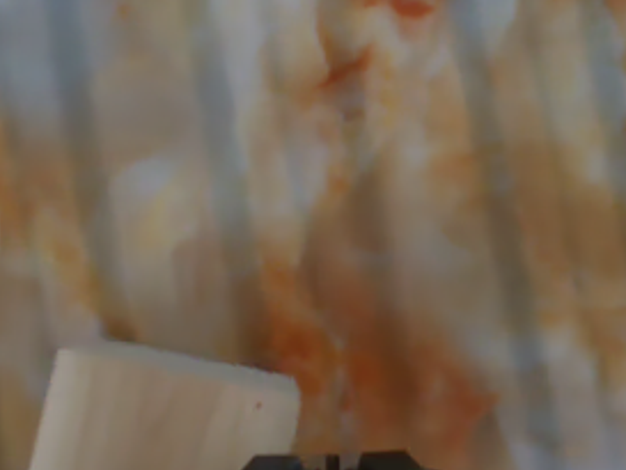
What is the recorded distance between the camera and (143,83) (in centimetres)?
31.0

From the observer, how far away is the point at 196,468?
0.239 meters

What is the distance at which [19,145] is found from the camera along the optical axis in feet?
1.009

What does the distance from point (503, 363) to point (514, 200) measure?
49mm

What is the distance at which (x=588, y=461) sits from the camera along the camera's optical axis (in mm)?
312

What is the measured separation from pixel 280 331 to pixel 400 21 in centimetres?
10.1

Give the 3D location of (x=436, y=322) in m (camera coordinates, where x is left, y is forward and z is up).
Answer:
(-0.037, 0.311, -0.026)

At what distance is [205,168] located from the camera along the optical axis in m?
0.310

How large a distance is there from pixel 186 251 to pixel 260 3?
0.078 metres

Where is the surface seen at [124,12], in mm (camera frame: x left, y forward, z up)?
(57, 311, 67)

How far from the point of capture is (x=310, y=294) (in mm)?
310

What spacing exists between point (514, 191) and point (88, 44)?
0.447ft

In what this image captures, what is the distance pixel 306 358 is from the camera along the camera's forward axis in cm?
30.9

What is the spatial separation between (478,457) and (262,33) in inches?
5.63

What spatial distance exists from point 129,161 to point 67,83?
0.097 feet

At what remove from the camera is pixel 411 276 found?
31.2 centimetres

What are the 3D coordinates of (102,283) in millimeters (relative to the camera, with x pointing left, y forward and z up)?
(62, 307, -14)

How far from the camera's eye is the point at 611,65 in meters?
0.319
